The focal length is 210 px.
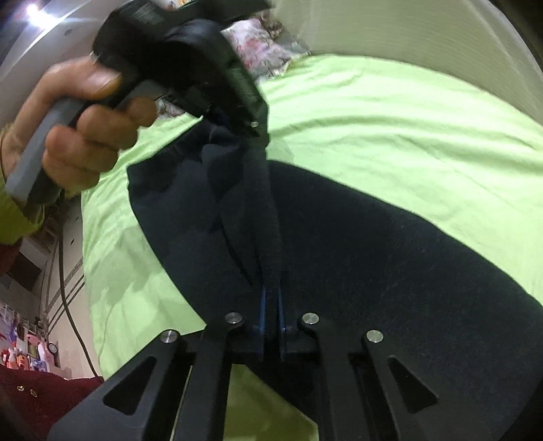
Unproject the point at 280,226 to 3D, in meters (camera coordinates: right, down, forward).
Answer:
(0.008, 0.001, 0.160)

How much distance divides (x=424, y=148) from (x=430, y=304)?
149mm

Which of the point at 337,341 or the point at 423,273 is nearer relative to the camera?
the point at 337,341

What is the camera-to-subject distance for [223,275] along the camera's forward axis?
0.154m

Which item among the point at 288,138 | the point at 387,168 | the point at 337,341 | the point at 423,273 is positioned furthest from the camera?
the point at 288,138

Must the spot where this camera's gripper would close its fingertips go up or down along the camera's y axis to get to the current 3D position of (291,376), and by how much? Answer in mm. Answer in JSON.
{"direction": "down", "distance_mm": 54}

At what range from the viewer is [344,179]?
17.9 cm

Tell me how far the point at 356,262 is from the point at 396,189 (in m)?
0.079

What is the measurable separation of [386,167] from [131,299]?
28.9 cm

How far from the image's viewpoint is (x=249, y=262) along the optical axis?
0.151 meters

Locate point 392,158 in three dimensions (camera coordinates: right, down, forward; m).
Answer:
(0.118, -0.063, 0.168)

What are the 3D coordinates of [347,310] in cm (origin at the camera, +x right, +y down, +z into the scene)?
(5.0, 5.5, 11.8)

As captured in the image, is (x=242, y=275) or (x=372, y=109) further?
(x=372, y=109)

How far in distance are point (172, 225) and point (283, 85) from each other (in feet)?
1.044

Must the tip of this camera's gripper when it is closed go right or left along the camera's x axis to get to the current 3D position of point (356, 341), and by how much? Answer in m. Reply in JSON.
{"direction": "right", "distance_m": 0.033}

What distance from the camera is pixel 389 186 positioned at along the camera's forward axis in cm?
16.0

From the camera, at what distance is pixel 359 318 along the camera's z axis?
0.113m

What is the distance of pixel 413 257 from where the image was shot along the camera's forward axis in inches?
4.79

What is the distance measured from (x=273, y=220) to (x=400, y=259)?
3.95 inches

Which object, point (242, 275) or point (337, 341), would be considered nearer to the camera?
point (337, 341)

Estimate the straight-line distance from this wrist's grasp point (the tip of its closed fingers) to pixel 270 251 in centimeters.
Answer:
2.4

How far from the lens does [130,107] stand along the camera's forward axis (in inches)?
3.38

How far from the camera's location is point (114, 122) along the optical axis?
8.4 centimetres

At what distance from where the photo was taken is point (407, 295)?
110mm

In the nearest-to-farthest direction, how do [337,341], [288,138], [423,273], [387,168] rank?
[337,341] → [423,273] → [387,168] → [288,138]

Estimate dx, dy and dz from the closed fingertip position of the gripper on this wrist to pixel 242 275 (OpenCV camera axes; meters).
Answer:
(-0.021, 0.001, 0.020)

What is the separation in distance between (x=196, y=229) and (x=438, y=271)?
0.675 ft
